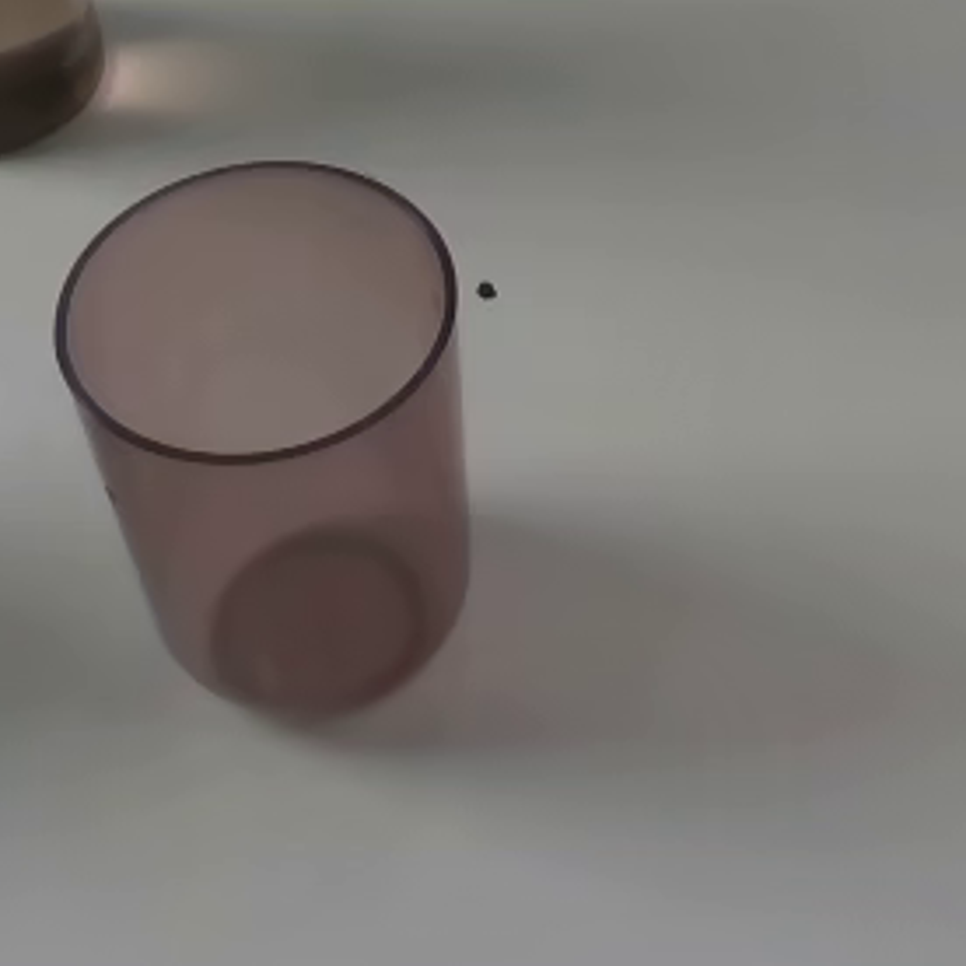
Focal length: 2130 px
What is the depth value of the mauve cup at <257, 323>? Use centimetres.
about 39.7cm
Determine whether the mauve cup at <257, 323> is narrower than 3cm. Yes or no?
no
What's the real length of the mauve cup at <257, 323>, longest dimension? Use centimetres.
about 10.5cm
